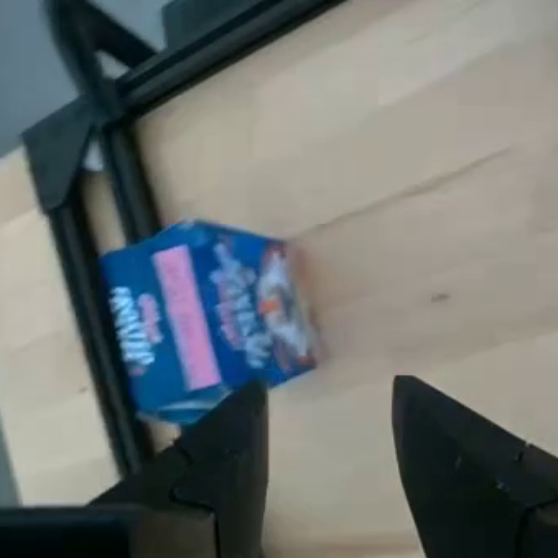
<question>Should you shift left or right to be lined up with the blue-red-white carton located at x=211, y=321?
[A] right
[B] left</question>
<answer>[B] left</answer>
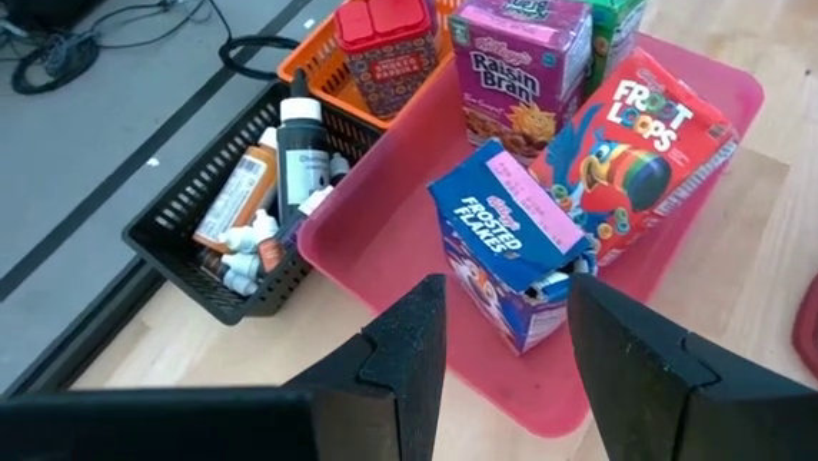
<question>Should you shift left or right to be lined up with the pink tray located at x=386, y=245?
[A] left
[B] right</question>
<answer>[A] left</answer>
